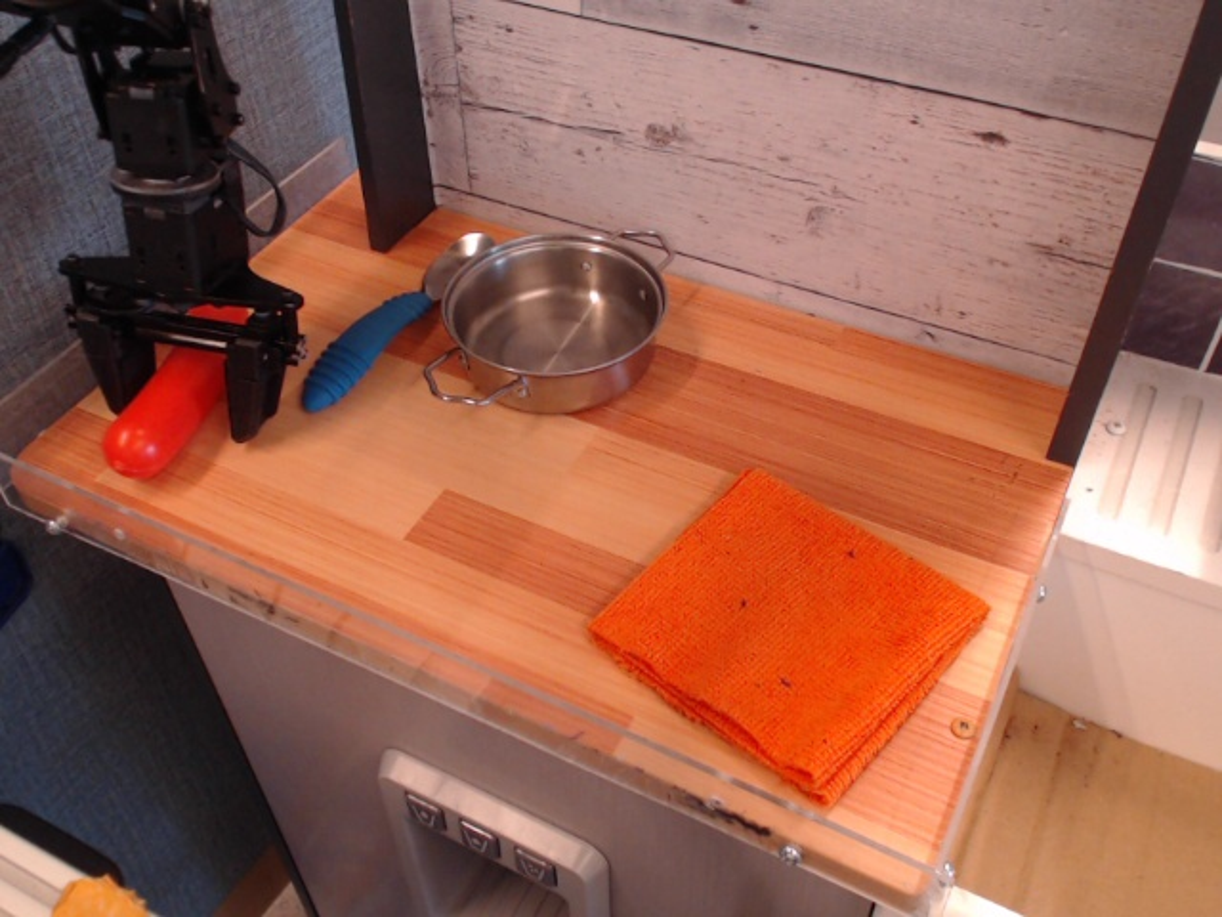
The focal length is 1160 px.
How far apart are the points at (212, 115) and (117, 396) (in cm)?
13.1
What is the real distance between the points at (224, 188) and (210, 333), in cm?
5.8
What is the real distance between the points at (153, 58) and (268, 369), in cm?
12.7
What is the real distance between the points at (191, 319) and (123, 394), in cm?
4.7
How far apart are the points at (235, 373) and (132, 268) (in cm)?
5.6
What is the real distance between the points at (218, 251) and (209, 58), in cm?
7.8
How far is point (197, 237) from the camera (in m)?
0.45
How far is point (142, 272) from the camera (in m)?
0.46
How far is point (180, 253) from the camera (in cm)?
44.8
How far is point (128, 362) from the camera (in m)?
0.49
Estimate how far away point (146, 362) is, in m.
0.50
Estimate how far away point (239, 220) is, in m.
0.48
